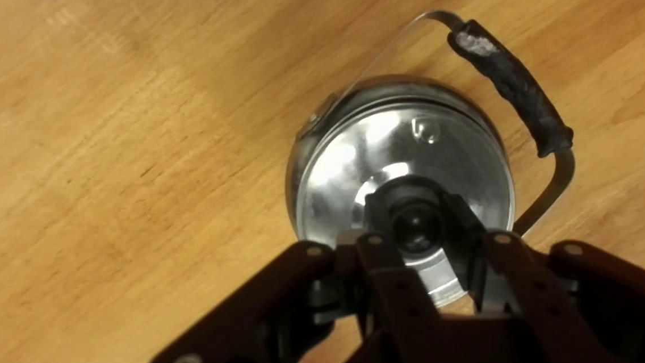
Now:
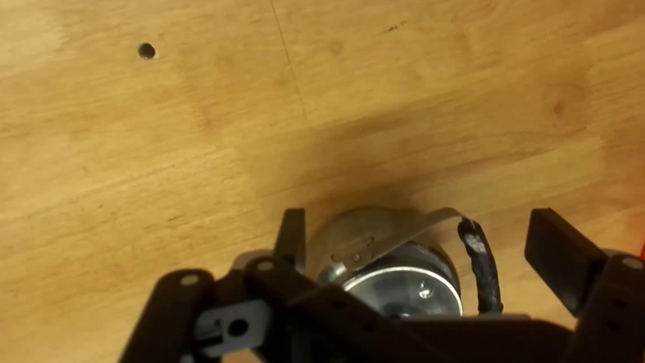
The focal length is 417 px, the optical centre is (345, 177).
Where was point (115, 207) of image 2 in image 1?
[83, 177]
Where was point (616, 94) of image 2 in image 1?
out of view
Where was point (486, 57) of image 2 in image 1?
out of view
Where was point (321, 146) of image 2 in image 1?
[269, 28]
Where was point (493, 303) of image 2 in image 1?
[551, 126]
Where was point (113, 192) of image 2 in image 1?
[74, 160]
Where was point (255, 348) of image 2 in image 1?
on the gripper
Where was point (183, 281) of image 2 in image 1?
on the gripper
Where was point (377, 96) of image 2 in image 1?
out of view
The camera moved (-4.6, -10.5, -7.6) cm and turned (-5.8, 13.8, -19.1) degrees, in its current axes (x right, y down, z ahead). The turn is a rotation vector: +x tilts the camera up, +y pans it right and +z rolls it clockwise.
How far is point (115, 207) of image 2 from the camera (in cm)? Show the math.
Match in image 1: (83, 177)
Lens distortion: small
With the camera's turn undone = (83, 177) rotated by (5.8, -13.8, 19.1) degrees = (-64, 5)
Parallax in y = 5 − 207 = -202 px
Pixels from centre = 5 − 177 = -172 px
Depth = (focal length × move down − pixels from centre × move ahead) ÷ parallax = (417 × (-10.5) − (-172) × (-7.6)) ÷ (-202) = (-4378.5 − 1307.2) ÷ (-202) = -5685.7 ÷ (-202) = 28.1 cm
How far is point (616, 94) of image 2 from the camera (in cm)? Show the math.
Match in image 1: out of view, so can't triangulate
Depth ≈ 31.4 cm
